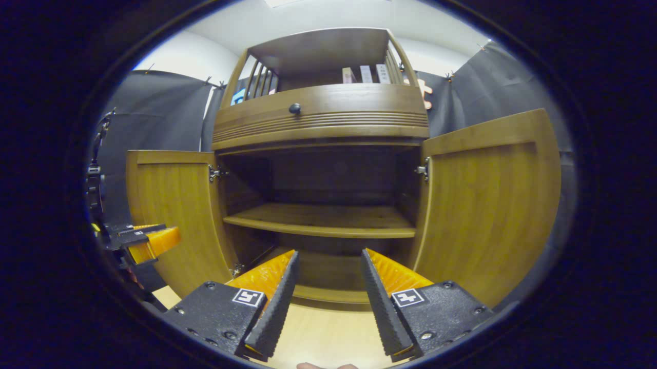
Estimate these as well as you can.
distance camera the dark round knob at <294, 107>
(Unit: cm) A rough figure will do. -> 33 cm
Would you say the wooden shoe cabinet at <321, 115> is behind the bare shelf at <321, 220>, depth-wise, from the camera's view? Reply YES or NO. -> NO
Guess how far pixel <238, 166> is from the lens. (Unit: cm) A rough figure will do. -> 52 cm
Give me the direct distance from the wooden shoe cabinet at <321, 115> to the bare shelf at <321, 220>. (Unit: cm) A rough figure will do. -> 30 cm
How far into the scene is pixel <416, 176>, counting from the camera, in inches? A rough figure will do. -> 14 in
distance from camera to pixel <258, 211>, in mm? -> 524 mm
